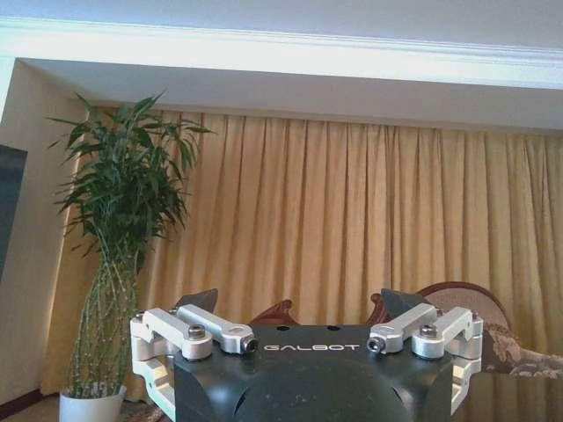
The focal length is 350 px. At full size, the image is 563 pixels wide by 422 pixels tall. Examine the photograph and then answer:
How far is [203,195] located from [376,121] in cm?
151.0

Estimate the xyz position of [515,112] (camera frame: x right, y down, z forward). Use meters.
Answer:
(1.631, -0.718, 2.408)

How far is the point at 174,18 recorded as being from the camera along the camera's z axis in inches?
81.13

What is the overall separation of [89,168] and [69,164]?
0.80 meters

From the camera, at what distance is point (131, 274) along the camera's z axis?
6.734ft

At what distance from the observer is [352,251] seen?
266.9 centimetres

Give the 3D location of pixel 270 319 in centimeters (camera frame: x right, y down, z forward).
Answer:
(-7.5, 63.1, 210.0)

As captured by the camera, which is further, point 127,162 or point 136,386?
point 136,386

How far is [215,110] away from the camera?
2805 mm

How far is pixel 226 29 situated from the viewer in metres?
2.12

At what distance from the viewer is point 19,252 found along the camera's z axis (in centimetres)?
229.5

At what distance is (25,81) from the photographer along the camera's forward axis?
225.6cm

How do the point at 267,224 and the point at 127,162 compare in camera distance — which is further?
the point at 267,224

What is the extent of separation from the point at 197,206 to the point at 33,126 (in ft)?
4.01

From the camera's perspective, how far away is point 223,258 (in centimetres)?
269.7

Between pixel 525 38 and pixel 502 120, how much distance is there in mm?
657

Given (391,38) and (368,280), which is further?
(368,280)

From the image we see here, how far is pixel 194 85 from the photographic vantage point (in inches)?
93.51

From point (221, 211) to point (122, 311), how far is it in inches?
40.32

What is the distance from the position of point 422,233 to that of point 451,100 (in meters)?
1.02

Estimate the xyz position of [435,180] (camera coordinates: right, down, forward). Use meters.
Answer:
(1.248, -0.284, 2.822)
